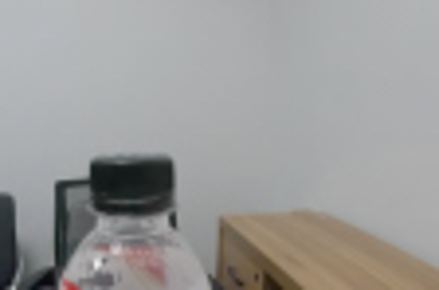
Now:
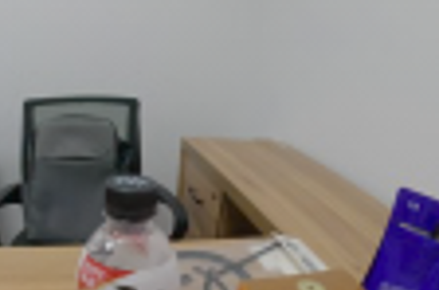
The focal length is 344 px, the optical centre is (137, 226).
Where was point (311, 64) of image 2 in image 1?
[343, 126]
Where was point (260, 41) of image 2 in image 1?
[289, 107]
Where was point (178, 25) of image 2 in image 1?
[207, 98]
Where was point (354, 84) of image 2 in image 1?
[388, 141]
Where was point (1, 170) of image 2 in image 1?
[34, 253]
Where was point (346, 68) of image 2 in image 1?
[379, 125]
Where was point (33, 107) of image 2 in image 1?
[64, 189]
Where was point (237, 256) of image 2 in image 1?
out of view
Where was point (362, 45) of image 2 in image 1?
[392, 97]
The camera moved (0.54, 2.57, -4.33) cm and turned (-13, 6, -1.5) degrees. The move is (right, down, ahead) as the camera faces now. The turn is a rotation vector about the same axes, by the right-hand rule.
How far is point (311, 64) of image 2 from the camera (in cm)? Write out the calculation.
In image 1: (343, 126)
Lens distortion: too large to triangulate
Depth ≈ 107.9 cm
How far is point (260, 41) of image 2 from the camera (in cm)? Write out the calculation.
In image 1: (289, 107)
Lens distortion: too large to triangulate
Depth ≈ 140.7 cm
